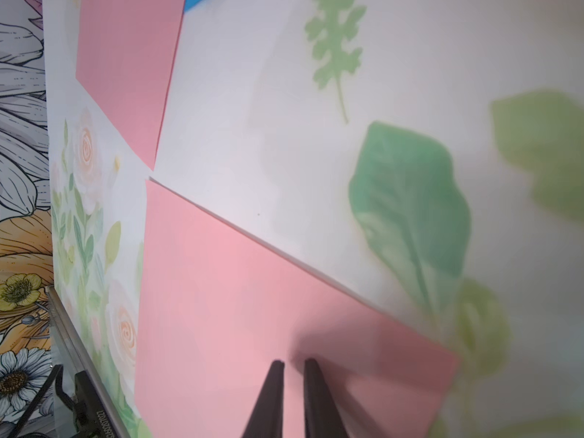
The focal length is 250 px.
Work out how far left or right the pink sheet at [232, 310] is from the claw. 0.031 m to the left
Say the depth of the pink sheet at [232, 310]. 0.122 m
